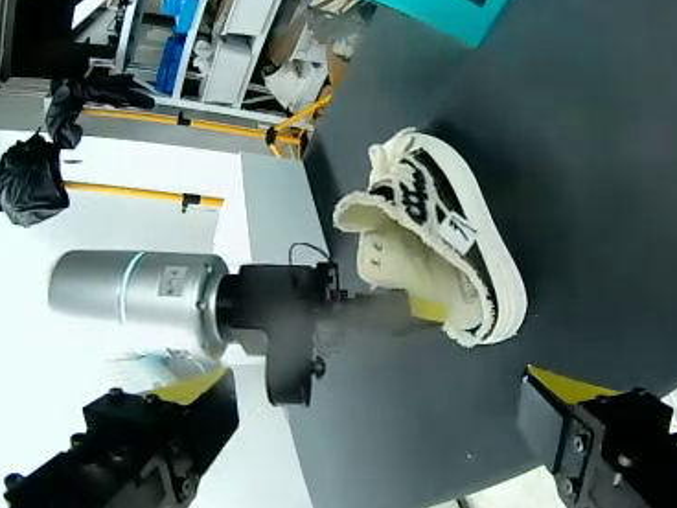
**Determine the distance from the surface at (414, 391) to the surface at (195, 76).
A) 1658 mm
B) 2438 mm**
B

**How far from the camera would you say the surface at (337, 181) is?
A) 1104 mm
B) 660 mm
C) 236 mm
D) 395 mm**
B

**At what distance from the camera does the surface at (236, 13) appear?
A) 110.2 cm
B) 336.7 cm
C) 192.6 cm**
C

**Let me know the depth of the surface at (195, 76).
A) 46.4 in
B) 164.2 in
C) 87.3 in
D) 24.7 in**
C

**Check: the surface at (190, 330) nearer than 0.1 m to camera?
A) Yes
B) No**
B

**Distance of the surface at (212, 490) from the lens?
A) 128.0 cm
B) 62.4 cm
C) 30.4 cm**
A

